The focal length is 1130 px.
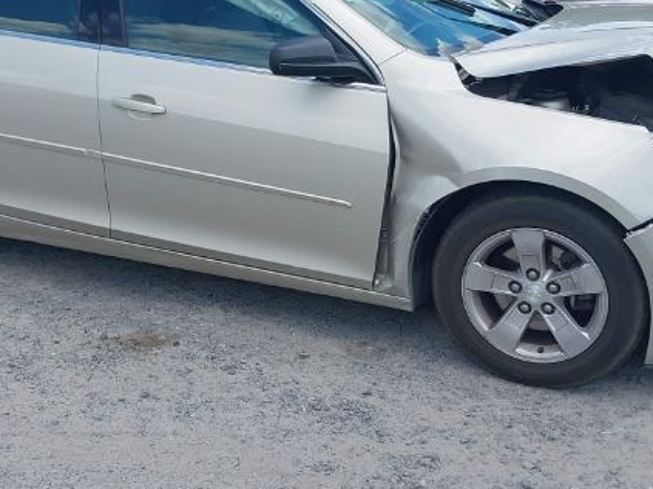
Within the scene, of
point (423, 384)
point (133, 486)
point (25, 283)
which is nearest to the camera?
point (133, 486)

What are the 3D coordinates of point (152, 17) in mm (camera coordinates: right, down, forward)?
(-707, -919, 4519)

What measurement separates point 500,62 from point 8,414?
84.1 inches

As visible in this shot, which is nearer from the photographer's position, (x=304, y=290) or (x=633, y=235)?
(x=633, y=235)

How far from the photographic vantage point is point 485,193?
13.1ft

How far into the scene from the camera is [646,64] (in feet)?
13.6

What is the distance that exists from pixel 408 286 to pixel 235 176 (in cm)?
77

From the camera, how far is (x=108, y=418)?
3907 mm

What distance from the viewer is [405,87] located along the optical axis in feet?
13.3

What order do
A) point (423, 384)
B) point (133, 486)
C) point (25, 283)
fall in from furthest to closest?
point (25, 283) > point (423, 384) > point (133, 486)

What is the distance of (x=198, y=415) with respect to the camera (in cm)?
393

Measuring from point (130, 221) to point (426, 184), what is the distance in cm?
131

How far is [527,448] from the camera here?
147 inches

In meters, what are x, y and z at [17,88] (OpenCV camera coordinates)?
(-1.30, -0.65, 4.68)

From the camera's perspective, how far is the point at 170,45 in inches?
176

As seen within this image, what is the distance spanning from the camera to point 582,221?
3.81 metres

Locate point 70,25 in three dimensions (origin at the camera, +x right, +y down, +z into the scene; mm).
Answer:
(-1075, -918, 4662)

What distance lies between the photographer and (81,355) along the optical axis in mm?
4396

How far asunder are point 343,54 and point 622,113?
1.04 m

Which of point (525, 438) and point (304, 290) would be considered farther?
point (304, 290)

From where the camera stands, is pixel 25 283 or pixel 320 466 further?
pixel 25 283

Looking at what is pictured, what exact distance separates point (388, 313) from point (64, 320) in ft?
4.45

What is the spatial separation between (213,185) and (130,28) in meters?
0.77
